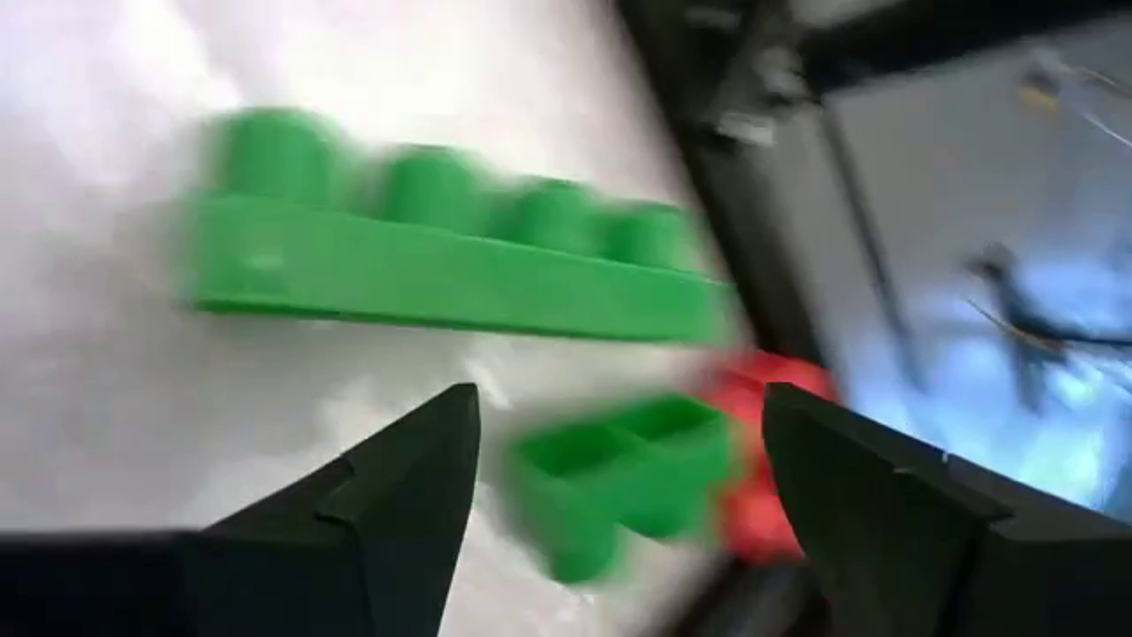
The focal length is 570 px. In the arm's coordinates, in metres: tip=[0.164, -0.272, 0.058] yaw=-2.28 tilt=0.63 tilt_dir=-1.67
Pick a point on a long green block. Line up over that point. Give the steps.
Long green block: at (443, 266)
Where the gripper would land: (484, 377)
Offset right in the image ≈ -0.022 m
Offset up in the image ≈ 0.030 m
Image right, in the arm's axes = (cos(yaw), sin(yaw)) = (cos(-2.28), sin(-2.28)) = (-0.651, -0.759)
Image up, in the arm's axes = (-sin(yaw), cos(yaw)) = (0.759, -0.651)
Move = offset right × image right + offset up × image up = -0.022 × (-0.651, -0.759) + 0.030 × (0.759, -0.651) = (0.037, -0.003) m
New position = tip + move = (0.164, -0.272) + (0.037, -0.003) = (0.201, -0.275) m
Distance to move = √(0.037² + (-0.003)²) = 0.037 m
Lined up already (within 0.02 m)? 0.037 ≥ 0.02, so no
